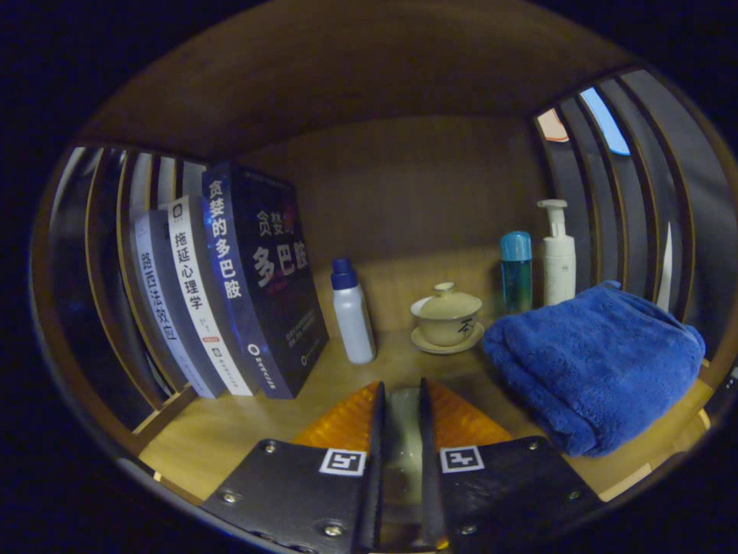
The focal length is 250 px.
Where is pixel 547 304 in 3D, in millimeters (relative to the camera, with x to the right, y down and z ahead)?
(235, 40, 272)

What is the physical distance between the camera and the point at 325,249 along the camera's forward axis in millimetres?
355

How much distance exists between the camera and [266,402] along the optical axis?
0.717 ft

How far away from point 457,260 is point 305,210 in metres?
0.233

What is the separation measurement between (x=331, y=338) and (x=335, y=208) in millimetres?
218

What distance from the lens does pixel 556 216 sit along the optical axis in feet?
0.779

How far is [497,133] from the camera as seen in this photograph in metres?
0.292

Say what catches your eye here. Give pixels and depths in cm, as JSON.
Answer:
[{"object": "blue cap", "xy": [344, 275], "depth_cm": 27.0}, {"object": "leaning books", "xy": [230, 299], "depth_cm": 20.1}, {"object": "saucer", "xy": [443, 349], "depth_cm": 25.6}]

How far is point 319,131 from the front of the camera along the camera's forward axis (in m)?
0.319

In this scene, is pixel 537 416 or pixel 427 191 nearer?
pixel 537 416

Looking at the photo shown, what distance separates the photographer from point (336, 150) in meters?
0.324

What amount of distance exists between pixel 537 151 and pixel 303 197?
1.216 feet

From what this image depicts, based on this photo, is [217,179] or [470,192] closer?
[217,179]

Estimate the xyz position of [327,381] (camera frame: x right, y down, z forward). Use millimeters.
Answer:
(-50, 130, 255)

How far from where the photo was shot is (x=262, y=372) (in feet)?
0.705

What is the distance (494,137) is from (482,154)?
1.80 inches

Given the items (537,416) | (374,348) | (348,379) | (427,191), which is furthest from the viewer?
(427,191)

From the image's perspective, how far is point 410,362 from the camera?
266mm
